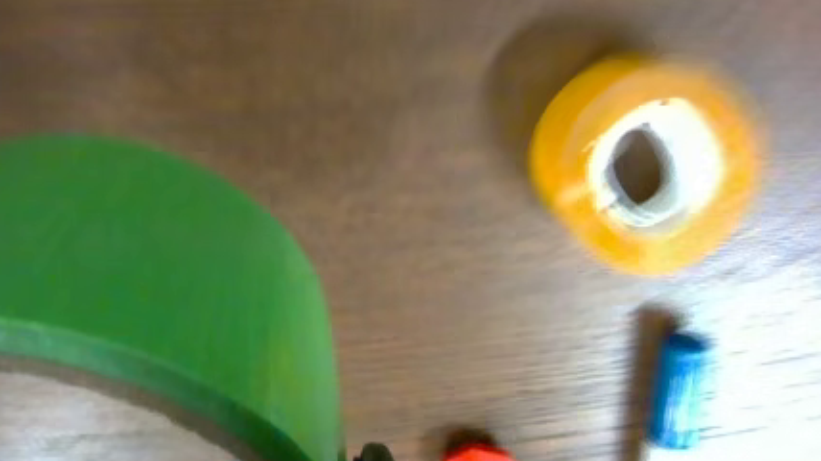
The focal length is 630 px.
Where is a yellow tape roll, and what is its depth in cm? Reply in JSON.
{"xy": [649, 100], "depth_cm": 15.4}
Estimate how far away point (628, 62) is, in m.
0.162
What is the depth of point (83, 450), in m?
0.211
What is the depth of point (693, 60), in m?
0.168
